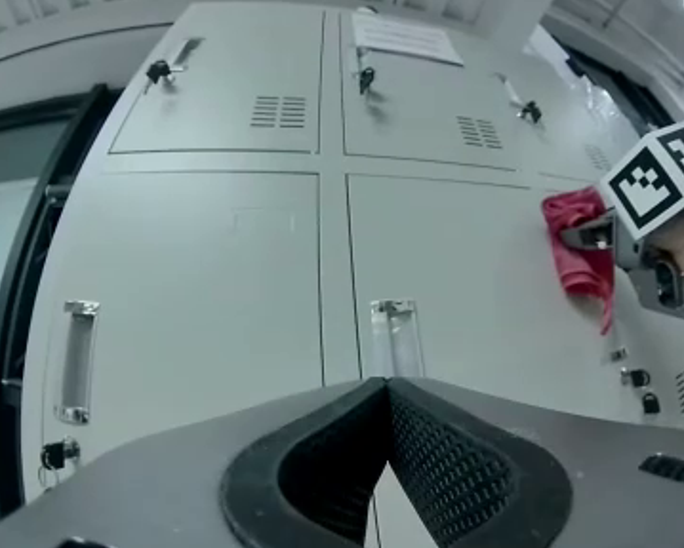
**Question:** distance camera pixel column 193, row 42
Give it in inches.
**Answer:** 15 in

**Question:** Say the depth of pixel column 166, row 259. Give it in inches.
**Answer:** 10 in

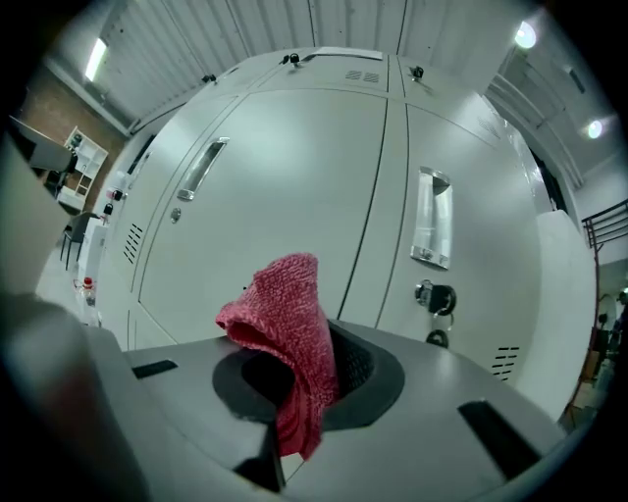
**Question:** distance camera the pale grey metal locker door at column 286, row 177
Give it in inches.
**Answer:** 6 in

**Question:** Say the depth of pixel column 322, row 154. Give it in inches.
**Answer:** 6 in

